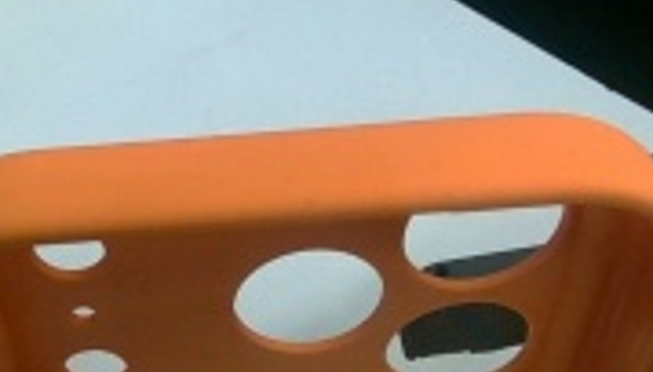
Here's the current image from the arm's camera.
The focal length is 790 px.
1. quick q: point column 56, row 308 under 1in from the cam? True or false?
False.
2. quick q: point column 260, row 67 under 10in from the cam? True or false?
False.
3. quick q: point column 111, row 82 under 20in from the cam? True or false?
True.
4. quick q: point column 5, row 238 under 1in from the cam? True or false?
False.
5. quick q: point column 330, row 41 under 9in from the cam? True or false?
False.
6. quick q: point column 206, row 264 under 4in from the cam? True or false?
True.
